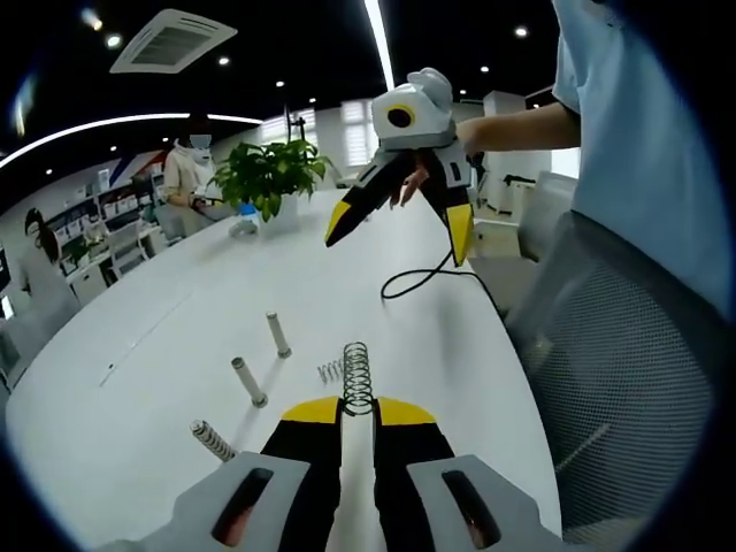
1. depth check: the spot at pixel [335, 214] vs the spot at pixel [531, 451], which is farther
the spot at pixel [335, 214]
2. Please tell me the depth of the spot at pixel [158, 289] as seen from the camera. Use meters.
0.476 m
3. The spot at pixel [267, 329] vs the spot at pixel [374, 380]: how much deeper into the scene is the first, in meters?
0.085 m
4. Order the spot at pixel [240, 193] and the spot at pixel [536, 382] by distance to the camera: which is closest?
the spot at pixel [536, 382]
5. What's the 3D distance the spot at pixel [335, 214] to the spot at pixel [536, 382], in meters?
0.298 m
